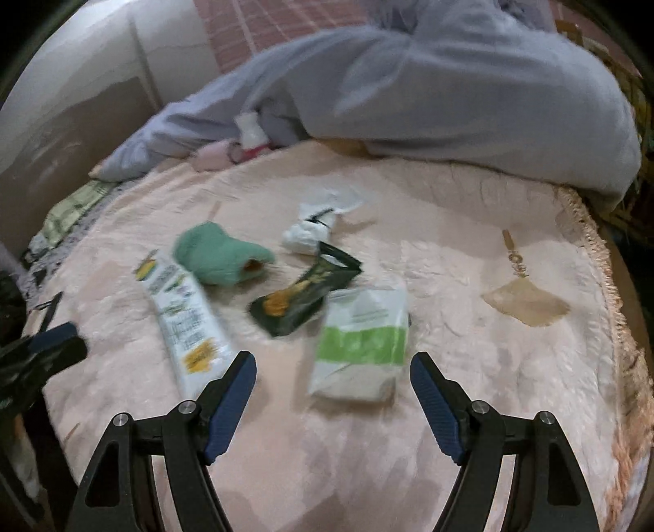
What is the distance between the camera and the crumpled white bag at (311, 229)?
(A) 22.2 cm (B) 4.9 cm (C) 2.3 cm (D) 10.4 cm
A
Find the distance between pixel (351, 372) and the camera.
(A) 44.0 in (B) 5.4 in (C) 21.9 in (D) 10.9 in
B
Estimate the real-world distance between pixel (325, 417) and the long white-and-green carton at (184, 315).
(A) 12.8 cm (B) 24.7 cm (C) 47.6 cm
A
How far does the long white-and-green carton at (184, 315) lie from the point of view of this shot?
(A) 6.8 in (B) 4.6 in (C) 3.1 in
A
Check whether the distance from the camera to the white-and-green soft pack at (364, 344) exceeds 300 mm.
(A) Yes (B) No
B
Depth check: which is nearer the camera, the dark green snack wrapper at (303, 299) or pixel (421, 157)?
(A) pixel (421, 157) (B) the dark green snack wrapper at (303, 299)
B
